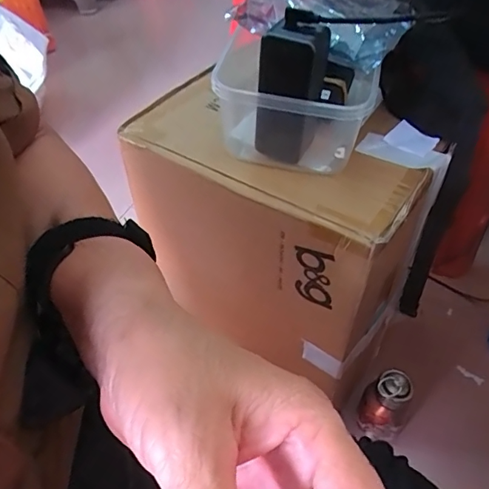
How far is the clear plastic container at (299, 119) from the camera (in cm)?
48.9
